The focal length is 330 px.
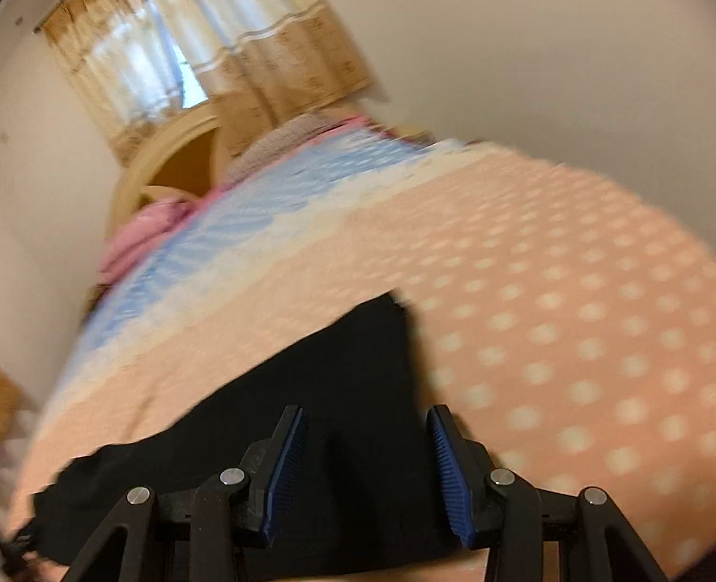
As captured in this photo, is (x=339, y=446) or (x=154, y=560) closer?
(x=154, y=560)

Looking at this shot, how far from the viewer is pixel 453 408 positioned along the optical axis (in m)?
0.12

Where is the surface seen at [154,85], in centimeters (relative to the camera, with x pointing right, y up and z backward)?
(-115.1, 122.4, -133.7)

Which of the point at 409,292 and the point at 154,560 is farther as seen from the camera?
the point at 409,292

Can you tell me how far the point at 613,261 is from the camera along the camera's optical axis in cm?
13.0

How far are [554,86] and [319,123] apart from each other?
1064 millimetres

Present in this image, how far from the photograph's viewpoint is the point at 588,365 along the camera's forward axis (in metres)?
0.10

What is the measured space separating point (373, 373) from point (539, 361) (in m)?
0.08

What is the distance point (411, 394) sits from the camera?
132 millimetres

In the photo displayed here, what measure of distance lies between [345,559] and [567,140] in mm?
1504

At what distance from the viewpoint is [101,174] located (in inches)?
59.79

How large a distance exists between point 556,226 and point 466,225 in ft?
0.22

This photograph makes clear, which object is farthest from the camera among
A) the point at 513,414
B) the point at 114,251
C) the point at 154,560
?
the point at 114,251

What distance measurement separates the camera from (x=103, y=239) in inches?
67.75

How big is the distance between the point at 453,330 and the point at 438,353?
0.01 meters

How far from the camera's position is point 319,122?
1.45m

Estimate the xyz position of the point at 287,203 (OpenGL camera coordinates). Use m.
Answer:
(-0.148, 0.188, -0.671)

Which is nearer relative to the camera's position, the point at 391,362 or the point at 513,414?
the point at 513,414

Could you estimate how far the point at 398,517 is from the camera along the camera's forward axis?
0.10 metres

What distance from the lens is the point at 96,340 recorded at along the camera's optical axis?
0.82 m

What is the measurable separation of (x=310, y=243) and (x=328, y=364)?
25.5 centimetres

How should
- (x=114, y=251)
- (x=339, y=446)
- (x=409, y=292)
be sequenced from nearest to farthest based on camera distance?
(x=339, y=446) < (x=409, y=292) < (x=114, y=251)

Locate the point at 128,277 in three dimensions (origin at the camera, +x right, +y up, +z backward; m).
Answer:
(-1.064, 0.093, -1.255)
